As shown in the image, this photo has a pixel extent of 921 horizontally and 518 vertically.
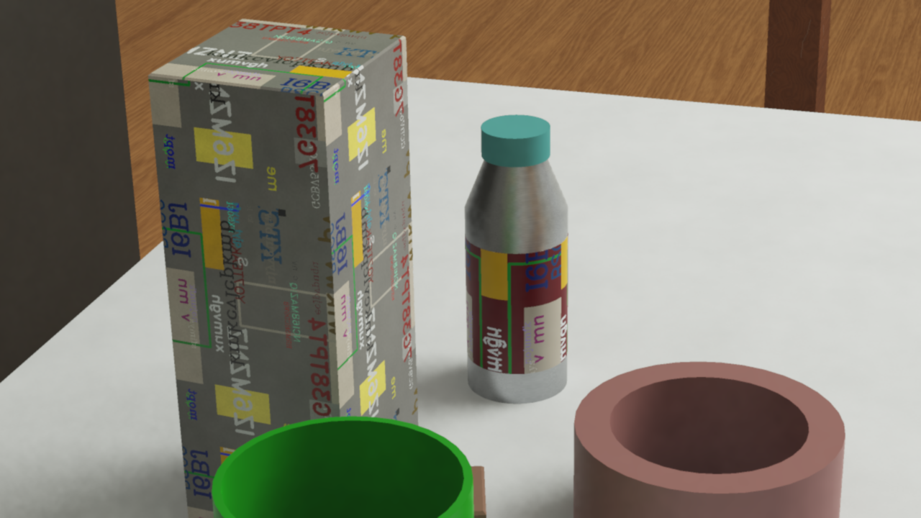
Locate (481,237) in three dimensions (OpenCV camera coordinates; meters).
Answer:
(0.009, -0.009, 0.815)

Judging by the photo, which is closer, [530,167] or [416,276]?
[530,167]

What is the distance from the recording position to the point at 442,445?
25.35 inches

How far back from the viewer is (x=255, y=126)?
0.666m

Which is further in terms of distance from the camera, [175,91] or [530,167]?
[530,167]

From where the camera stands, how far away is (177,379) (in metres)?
0.725

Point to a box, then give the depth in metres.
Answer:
(285, 234), 0.679 metres

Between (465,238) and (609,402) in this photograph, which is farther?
(465,238)

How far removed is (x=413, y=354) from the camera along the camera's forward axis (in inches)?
30.01

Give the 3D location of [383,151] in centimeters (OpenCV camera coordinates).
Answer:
(-2.9, -4.0, 70.6)

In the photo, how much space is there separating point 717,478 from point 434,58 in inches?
139.42

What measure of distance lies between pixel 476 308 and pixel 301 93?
0.671 ft

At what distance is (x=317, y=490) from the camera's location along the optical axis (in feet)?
2.195

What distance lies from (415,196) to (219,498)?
46.9 cm

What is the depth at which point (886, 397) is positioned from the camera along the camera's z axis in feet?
2.757

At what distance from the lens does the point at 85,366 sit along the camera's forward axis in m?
0.882

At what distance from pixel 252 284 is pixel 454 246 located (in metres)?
0.317

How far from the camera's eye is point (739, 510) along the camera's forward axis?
0.681 meters
